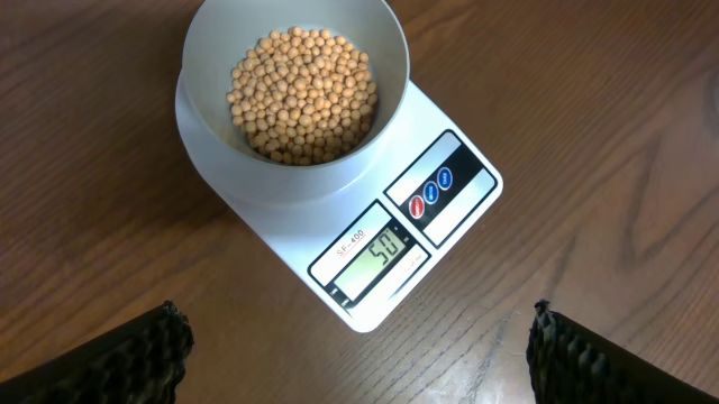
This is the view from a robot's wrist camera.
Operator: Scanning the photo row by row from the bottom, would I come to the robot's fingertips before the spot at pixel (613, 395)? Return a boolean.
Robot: False.
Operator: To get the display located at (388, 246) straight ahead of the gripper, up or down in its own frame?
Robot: Down.
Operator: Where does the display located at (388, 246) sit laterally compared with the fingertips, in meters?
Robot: Right 0.018 meters.
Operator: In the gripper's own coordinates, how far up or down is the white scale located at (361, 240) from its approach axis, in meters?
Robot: Down 0.059 meters.
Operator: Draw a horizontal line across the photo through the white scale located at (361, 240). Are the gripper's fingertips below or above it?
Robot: Below.
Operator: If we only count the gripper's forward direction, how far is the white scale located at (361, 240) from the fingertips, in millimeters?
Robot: Approx. 139 millimeters.
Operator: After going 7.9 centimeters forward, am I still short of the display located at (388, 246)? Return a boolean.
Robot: True
